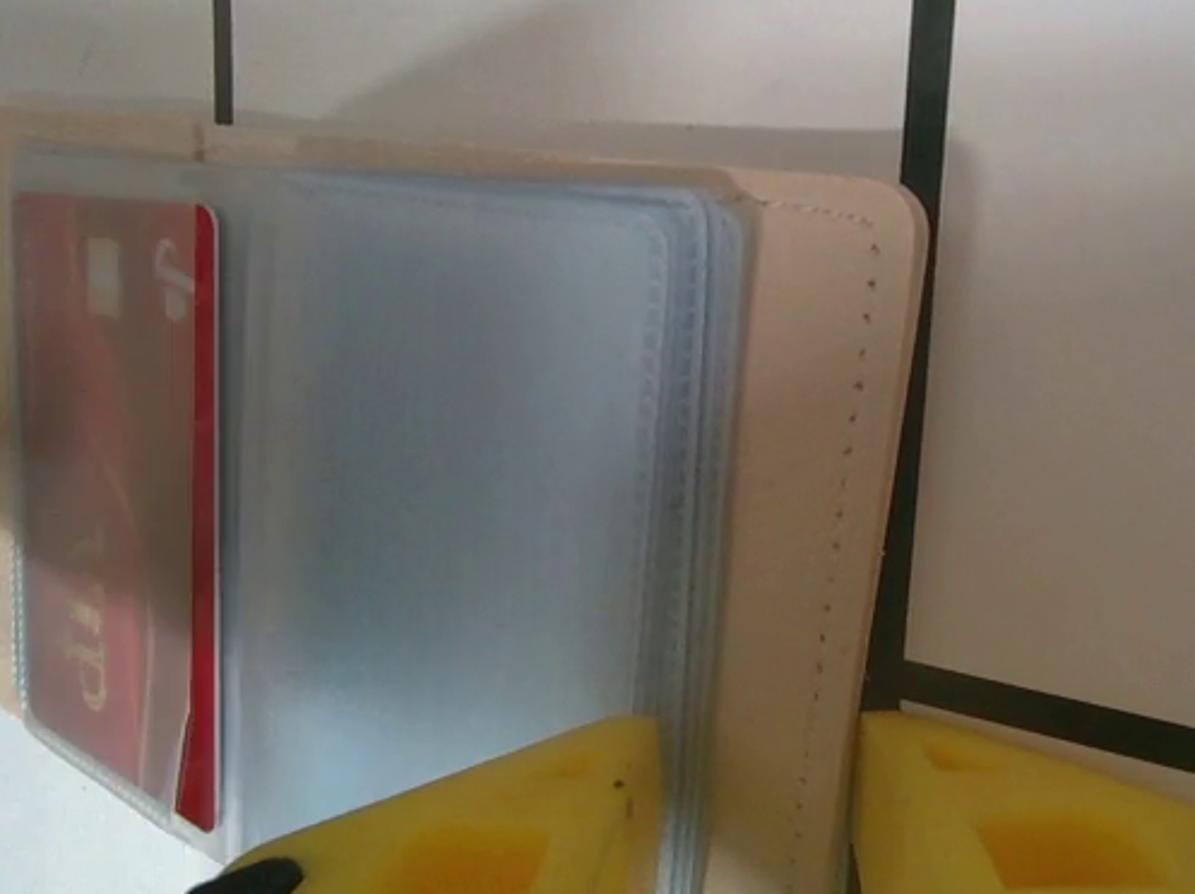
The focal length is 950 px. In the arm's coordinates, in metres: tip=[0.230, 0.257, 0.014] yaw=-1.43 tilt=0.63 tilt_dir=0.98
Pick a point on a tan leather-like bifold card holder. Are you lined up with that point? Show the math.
Tan leather-like bifold card holder: pixel (823, 546)
Where the gripper would land if it went straight down: (763, 761)
Error right in the image ≈ 0.008 m
Error up in the image ≈ 0.022 m
Image right, in the arm's axes = (cos(yaw), sin(yaw)) = (cos(-1.43), sin(-1.43)) = (0.140, -0.990)
Image up, in the arm's axes = (-sin(yaw), cos(yaw)) = (0.990, 0.140)
Move = error right * image right + error up * image up = 0.008 * (0.140, -0.990) + 0.022 * (0.990, 0.140) = (0.023, -0.005) m
Target = tip + move = (0.230, 0.257) + (0.023, -0.005) = (0.253, 0.252) m
Length of the move = sqrt(0.023^2 + (-0.005)^2) = 0.024 m
Lined up (within 0.02 m)? 0.024 >= 0.02, so no
